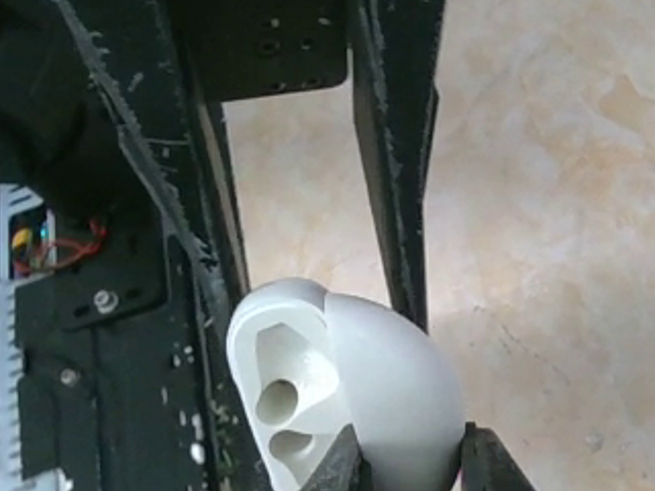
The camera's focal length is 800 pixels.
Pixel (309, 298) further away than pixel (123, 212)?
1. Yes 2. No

2

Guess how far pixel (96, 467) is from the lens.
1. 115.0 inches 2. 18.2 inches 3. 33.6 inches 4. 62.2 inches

2

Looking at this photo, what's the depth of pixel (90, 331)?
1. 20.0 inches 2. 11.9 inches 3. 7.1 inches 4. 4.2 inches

1

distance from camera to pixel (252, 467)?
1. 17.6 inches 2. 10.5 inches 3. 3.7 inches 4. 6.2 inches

1

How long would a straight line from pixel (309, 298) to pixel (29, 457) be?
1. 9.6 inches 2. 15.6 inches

2

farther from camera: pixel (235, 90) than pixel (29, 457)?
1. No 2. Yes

1

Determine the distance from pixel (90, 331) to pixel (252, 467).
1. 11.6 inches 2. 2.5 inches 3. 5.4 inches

3

